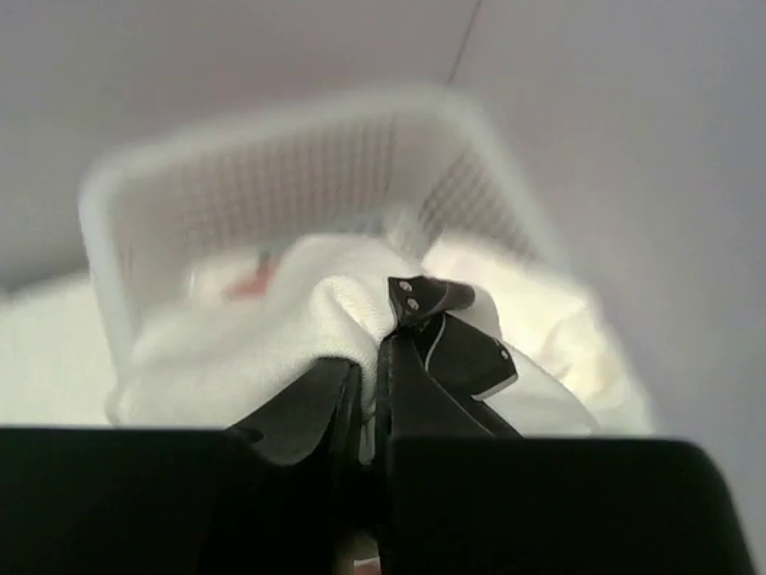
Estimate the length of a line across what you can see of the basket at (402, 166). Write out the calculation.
Real size ~ 25.8 cm
Edge pixels: (90, 267), (513, 167)
Size in the image = sqrt((513 - 90)**2 + (267 - 167)**2) = 435 px
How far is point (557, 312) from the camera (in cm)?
31.9
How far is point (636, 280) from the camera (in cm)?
32.3
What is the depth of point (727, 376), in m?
0.286
